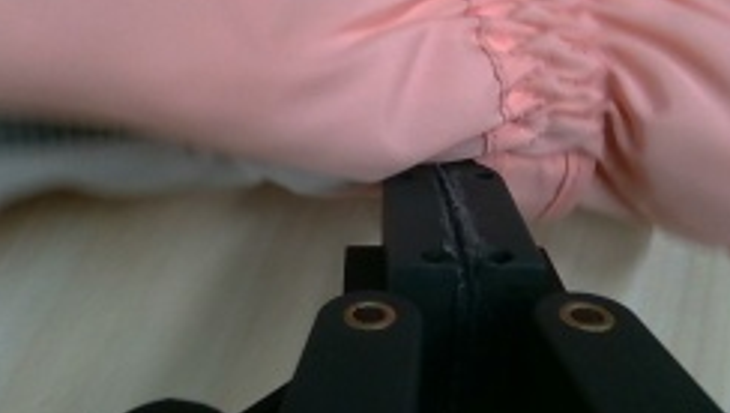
Question: Distance of the surface at [19, 97] relative to the surface at [109, 396]? Round it.
Answer: 5 centimetres.

Question: Distance of the surface at [647, 357] relative to the surface at [656, 10]? Round it.
Answer: 6 centimetres.

Question: Distance of the surface at [49, 136] relative to the surface at [456, 85]? Round it.
Answer: 6 centimetres.

Question: How much distance separates the camera from the surface at [19, 97]? Round it.
Answer: 9 centimetres.

Question: How far does the surface at [360, 16] lie from the point of view of this shot? Round it.
Answer: 8 centimetres.

Question: What's the distance from my viewpoint to the surface at [647, 357]? Round it.
Answer: 7 centimetres.

